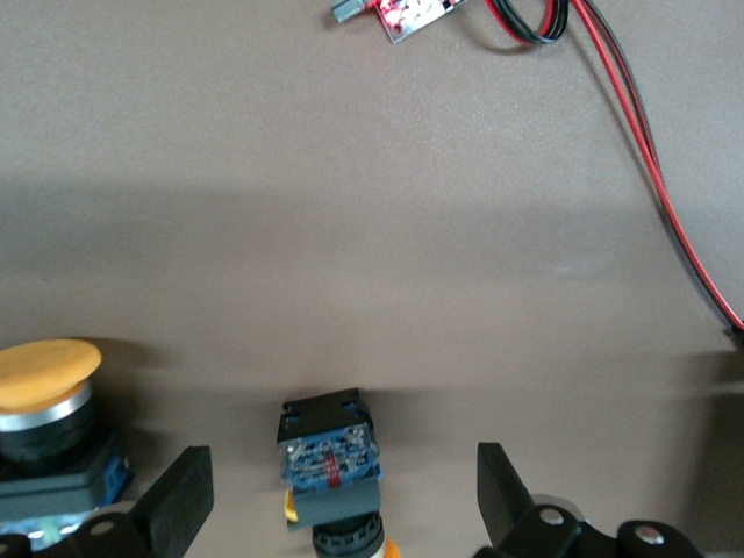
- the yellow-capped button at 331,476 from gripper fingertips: 0.01 m
